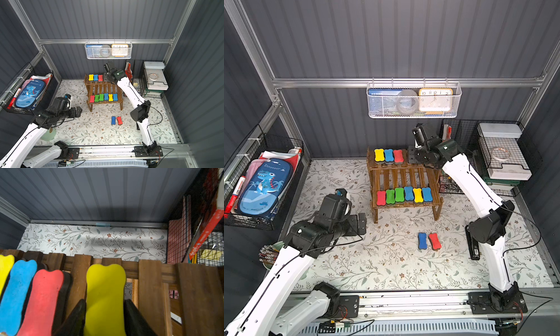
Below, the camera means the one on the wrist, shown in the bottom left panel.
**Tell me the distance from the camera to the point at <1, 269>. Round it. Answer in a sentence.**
In camera coordinates, the point at <1, 269> has a depth of 11 centimeters.

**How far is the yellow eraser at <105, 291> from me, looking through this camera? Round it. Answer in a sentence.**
In this image, the depth of the yellow eraser at <105, 291> is roughly 8 centimeters.

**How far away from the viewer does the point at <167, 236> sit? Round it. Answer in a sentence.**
From where the picture was taken, the point at <167, 236> is about 40 centimeters away.

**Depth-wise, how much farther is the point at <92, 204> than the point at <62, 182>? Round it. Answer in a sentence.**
Relative to the point at <62, 182>, the point at <92, 204> is further back by 7 centimeters.

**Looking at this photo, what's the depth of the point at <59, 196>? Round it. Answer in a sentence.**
From the lens, the point at <59, 196> is about 36 centimeters away.

